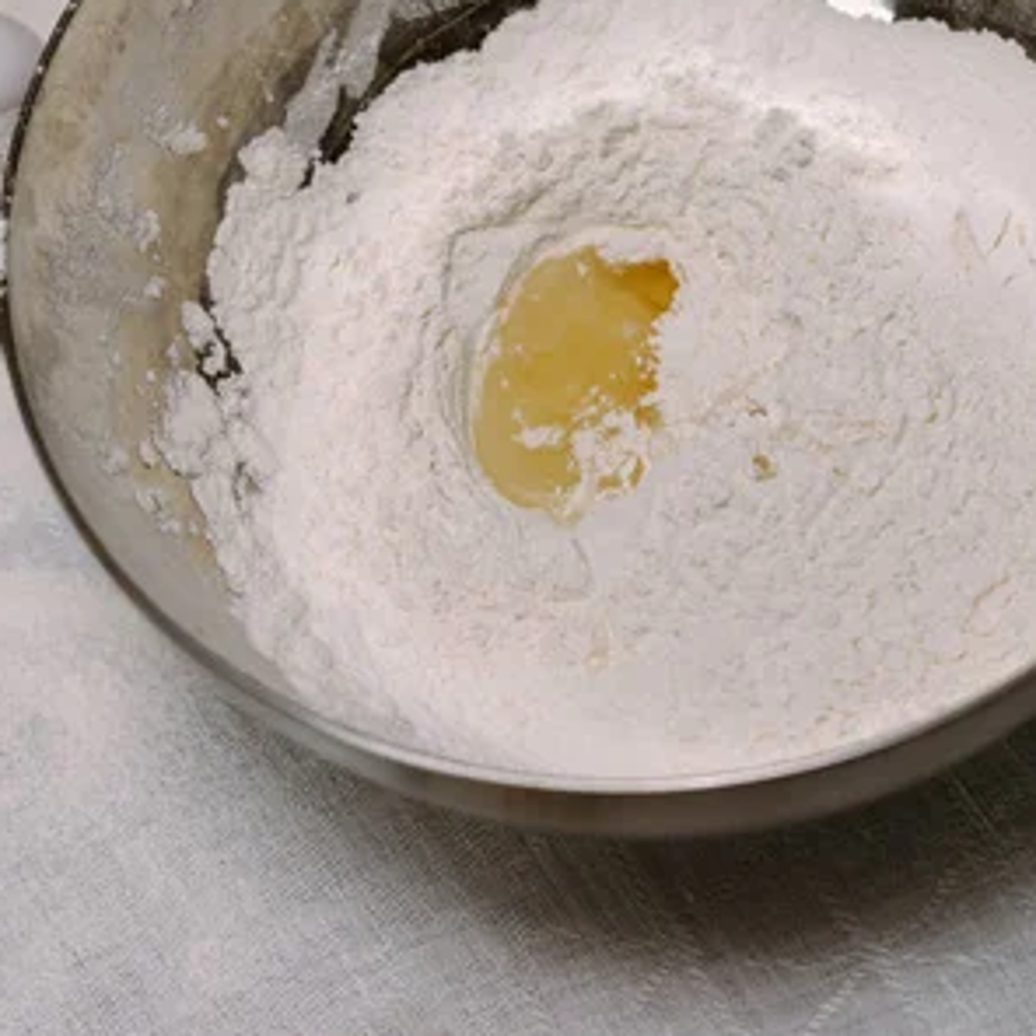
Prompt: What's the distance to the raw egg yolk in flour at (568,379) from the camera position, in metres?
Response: Approximately 0.79 metres.

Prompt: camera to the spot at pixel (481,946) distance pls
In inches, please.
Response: Approximately 30 inches.

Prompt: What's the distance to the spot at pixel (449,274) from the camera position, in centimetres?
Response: Looks like 81 centimetres.

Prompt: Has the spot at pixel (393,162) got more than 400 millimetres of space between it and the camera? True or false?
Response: true

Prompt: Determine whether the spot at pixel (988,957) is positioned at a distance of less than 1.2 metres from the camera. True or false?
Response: true

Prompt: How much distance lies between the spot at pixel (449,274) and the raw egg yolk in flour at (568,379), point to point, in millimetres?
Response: It comes to 38 millimetres.

